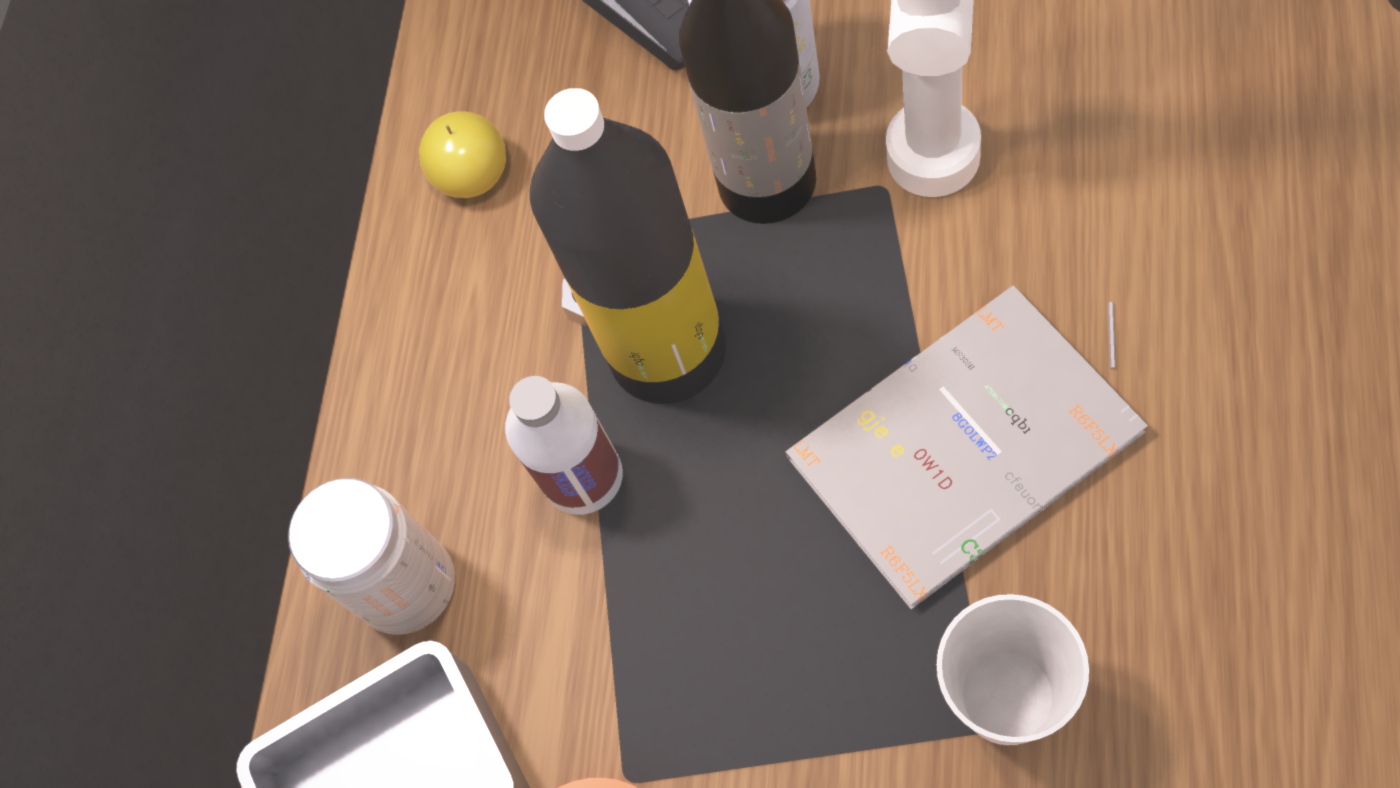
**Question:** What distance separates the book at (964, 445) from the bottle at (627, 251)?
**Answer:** 0.292 meters

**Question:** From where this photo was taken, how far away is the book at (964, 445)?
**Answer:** 1.034 meters

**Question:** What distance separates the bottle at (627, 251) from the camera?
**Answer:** 0.890 meters

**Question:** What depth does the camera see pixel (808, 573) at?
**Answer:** 1.028 meters

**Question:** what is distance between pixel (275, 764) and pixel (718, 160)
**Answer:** 0.517 meters

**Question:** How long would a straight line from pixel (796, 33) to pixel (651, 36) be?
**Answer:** 0.155 meters

